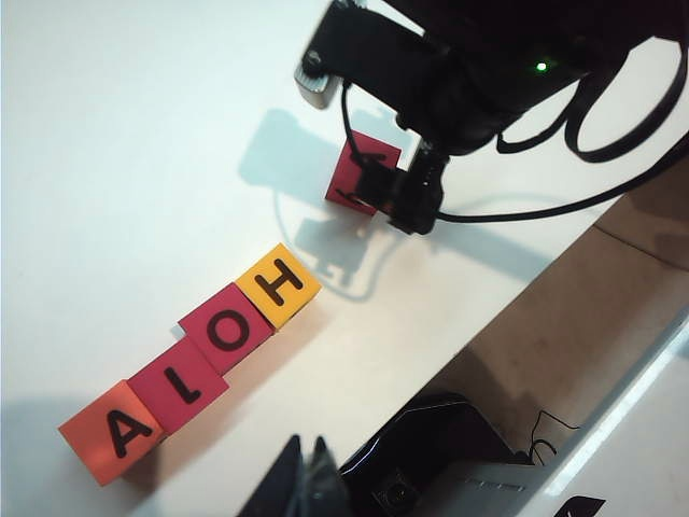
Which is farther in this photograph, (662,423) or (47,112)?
(662,423)

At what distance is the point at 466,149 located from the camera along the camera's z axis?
315 mm

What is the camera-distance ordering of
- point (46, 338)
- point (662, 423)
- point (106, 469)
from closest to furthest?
point (106, 469) < point (46, 338) < point (662, 423)

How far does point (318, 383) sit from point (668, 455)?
362 millimetres

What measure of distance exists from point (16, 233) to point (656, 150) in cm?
66.4

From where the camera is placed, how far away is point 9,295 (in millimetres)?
398

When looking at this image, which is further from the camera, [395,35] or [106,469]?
[106,469]

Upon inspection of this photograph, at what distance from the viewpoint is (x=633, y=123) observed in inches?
22.81

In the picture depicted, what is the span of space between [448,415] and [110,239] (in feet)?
3.115

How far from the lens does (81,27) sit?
1.538ft

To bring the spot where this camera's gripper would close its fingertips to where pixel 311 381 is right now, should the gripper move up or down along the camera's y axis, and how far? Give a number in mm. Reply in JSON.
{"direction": "down", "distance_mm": 69}

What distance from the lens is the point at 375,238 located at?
47.5cm

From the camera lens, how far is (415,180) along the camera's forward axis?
332 mm

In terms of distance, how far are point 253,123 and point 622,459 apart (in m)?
0.488

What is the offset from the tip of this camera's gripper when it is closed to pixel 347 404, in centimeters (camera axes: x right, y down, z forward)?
(0.3, 8.9, 33.5)

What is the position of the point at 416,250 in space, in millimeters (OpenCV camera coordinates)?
(61, -9, 480)

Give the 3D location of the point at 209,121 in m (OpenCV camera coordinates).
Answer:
(-0.139, -0.133, 0.471)

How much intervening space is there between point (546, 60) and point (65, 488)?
43.3cm

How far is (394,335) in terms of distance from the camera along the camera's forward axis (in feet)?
1.490

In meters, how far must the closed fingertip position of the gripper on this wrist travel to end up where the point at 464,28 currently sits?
0.207

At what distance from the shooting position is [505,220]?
0.480m

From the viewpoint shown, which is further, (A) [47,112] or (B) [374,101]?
(B) [374,101]

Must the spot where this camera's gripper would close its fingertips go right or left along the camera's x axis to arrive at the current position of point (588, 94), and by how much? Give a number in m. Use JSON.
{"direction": "right", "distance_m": 0.132}

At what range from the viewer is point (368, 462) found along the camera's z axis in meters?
1.104

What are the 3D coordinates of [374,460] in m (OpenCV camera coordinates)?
(0.046, 0.454, 1.109)

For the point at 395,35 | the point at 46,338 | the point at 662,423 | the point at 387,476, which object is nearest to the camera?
the point at 395,35

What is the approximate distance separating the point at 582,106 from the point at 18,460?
46.0cm
